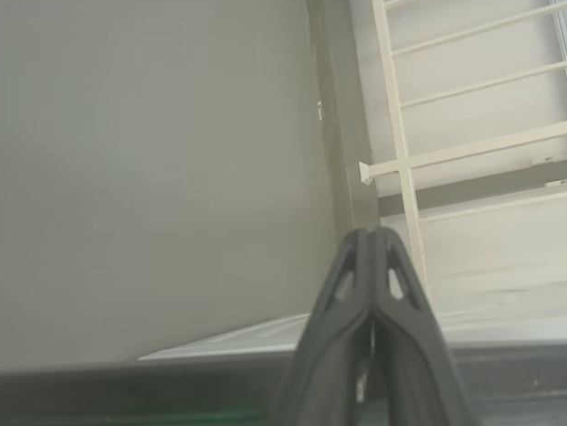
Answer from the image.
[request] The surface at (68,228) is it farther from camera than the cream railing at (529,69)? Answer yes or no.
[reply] No.
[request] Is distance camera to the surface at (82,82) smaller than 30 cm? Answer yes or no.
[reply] No.
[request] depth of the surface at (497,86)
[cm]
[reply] About 110 cm.
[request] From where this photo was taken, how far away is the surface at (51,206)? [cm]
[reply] About 64 cm.
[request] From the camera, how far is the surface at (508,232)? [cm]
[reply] About 110 cm.
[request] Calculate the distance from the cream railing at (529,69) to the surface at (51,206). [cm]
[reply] About 108 cm.
